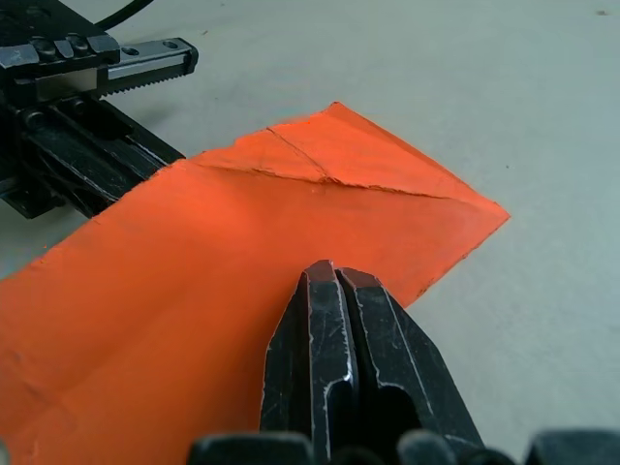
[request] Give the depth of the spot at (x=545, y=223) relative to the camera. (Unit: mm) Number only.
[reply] 134
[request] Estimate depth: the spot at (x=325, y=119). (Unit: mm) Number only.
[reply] 151
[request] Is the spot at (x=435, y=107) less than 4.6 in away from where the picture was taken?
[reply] Nope
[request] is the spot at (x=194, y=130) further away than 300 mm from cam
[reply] Nope
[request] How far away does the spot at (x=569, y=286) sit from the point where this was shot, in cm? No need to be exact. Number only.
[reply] 12
